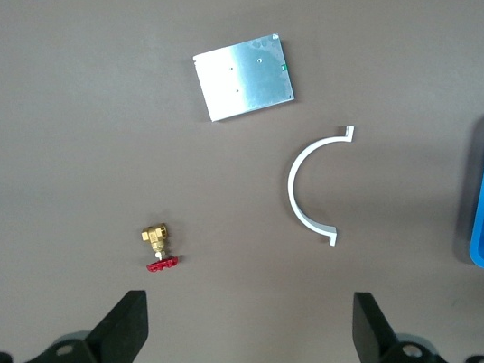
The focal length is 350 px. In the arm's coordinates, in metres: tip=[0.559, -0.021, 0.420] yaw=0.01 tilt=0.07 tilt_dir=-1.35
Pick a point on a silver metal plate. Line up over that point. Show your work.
Silver metal plate: at (246, 89)
Spot straight below the gripper: (262, 177)
Error right in the picture ≈ -0.020 m
Error up in the picture ≈ 0.139 m
Picture right, in the arm's axes = (cos(yaw), sin(yaw)) = (cos(0.01), sin(0.01)) = (1.000, 0.010)
Picture up, in the arm's axes = (-sin(yaw), cos(yaw)) = (-0.010, 1.000)
Move = error right × picture right + error up × picture up = -0.020 × (1.000, 0.010) + 0.139 × (-0.010, 1.000) = (-0.021, 0.139) m
Goal = tip + move = (0.559, -0.021) + (-0.021, 0.139) = (0.538, 0.118) m
Length of the move = √((-0.021)² + 0.139²) = 0.141 m
Already lined up (within 0.02 m)? 0.141 ≥ 0.02, so no
